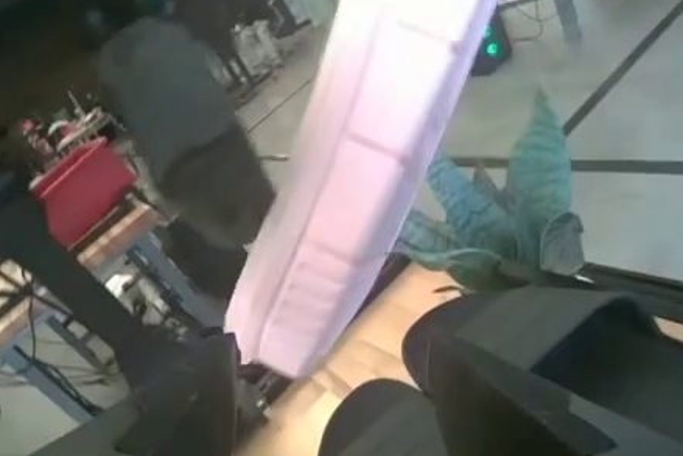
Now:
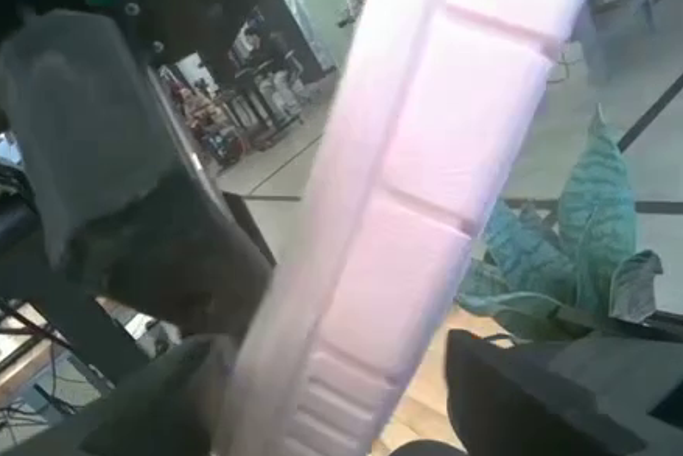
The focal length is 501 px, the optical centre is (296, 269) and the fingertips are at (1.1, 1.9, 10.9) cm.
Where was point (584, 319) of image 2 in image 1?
[522, 272]
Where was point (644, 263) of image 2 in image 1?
[568, 223]
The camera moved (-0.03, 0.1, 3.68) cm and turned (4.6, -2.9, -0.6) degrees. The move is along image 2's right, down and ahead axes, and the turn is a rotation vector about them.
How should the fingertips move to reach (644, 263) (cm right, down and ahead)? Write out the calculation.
In image 1: (568, 223)
Lens distortion: small
With the camera's turn undone = (568, 223) rotated by (-4.6, 2.9, 0.6) degrees = (601, 266)
Parallax in x = 601 - 644 = -43 px
Pixels from centre = 601 - 296 = 305 px
Depth = (focal length × move right - pixels from centre × move ahead) / parallax = (501 × (-0.03) - 305 × 3.68) / (-43) = (-15.03 - 1122.4) / (-43) = -1137.43 / (-43) = 26.5 cm
Right of the camera ≈ 18.7 cm
Down from the camera ≈ -0.3 cm
From the fingertips = (right, down, depth) - fingertips = (18.7, -0.3, 26.5) - (1.1, 1.9, 10.9) = (17.6, -2.2, 15.6) cm
Between the fingers? no
